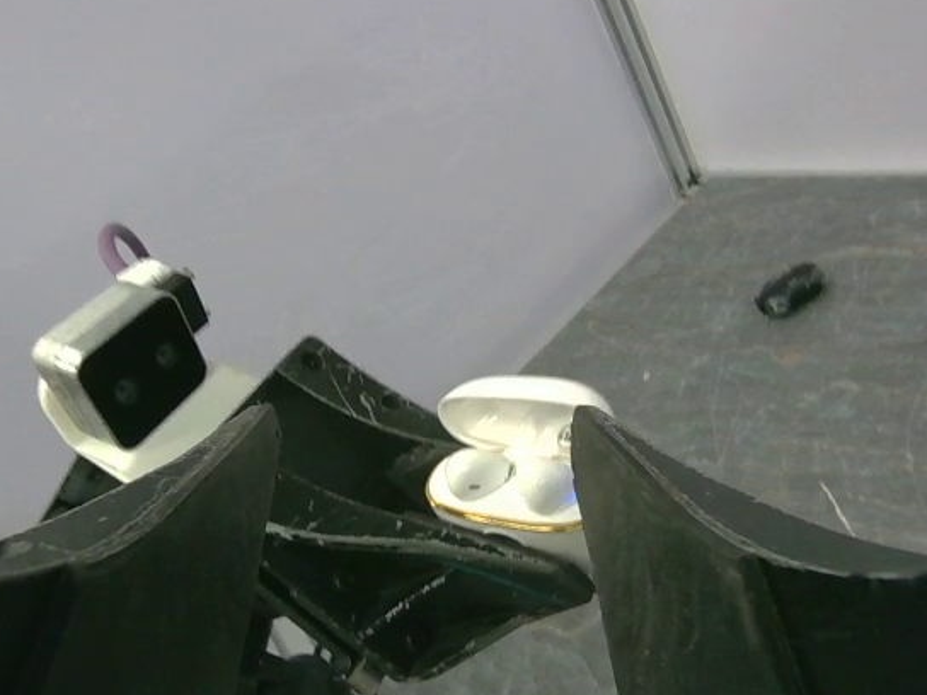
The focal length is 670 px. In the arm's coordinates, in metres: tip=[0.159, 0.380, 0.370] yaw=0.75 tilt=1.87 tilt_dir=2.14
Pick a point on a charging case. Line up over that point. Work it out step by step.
Charging case: pixel (501, 486)
Spot straight below the gripper: (517, 546)
Error right in the picture ≈ 0.001 m
Error up in the picture ≈ 0.014 m
Picture right, in the arm's axes = (cos(yaw), sin(yaw)) = (cos(0.75), sin(0.75)) = (0.732, 0.682)
Picture up, in the arm's axes = (-sin(yaw), cos(yaw)) = (-0.682, 0.732)
Move = error right · picture right + error up · picture up = 0.001 · (0.732, 0.682) + 0.014 · (-0.682, 0.732) = (-0.009, 0.011) m
New position = tip + move = (0.159, 0.380) + (-0.009, 0.011) = (0.150, 0.391) m
Distance to move = √((-0.009)² + 0.011²) = 0.014 m
Lined up before the move (within 0.02 m)? 0.014 < 0.02, so yes
